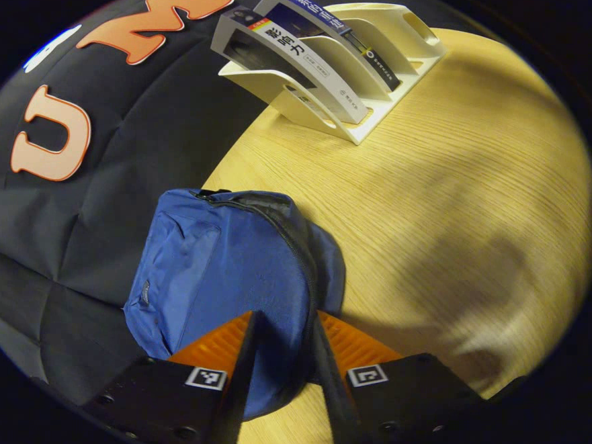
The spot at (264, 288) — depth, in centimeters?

Roughly 16 centimeters.

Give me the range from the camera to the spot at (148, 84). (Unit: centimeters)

The spot at (148, 84) sits about 34 centimeters away.

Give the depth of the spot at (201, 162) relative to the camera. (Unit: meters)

0.57 meters.

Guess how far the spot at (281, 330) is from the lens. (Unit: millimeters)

129 millimeters.

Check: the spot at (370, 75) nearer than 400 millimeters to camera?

Yep.

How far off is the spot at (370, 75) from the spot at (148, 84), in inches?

Straight line: 21 inches.

